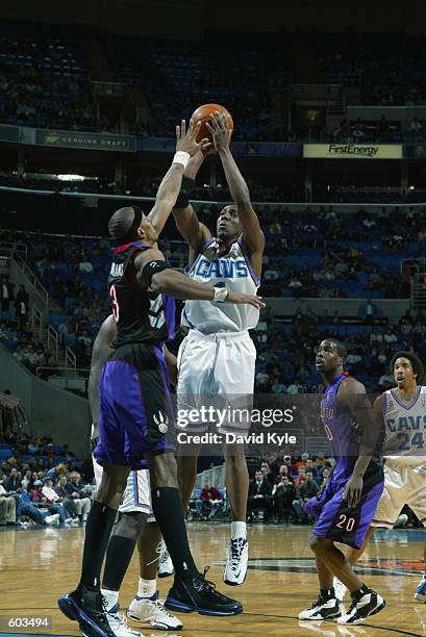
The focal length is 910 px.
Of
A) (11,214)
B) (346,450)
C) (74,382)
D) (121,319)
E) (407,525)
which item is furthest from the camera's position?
(11,214)

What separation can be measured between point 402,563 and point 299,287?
63.3 feet

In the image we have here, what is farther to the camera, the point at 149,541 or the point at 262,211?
the point at 262,211

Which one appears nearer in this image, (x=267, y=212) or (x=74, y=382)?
(x=74, y=382)

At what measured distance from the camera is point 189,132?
244 inches

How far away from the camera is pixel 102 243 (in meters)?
30.5

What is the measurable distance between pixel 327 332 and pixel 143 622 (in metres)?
22.1

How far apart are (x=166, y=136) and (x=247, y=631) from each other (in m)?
28.9

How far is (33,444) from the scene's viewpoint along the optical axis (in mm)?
21234

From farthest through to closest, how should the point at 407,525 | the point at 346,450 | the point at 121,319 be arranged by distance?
the point at 407,525 → the point at 346,450 → the point at 121,319

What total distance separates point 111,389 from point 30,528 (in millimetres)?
11988

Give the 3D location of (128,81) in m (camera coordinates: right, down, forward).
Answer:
(-3.21, -9.03, 34.75)

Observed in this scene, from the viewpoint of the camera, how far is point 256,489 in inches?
736

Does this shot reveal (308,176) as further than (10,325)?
Yes

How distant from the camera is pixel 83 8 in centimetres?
3703

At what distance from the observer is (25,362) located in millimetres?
24078

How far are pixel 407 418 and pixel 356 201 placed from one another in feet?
89.0

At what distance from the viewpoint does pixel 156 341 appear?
5.18 metres

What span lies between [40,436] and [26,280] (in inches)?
227

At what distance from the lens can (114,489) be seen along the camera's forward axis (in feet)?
16.5

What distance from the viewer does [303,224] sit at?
1278 inches

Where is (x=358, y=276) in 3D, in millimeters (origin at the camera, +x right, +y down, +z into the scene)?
(4834, -1398, 30234)

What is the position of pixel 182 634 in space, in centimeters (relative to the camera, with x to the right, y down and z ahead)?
(-17, 179, 517)
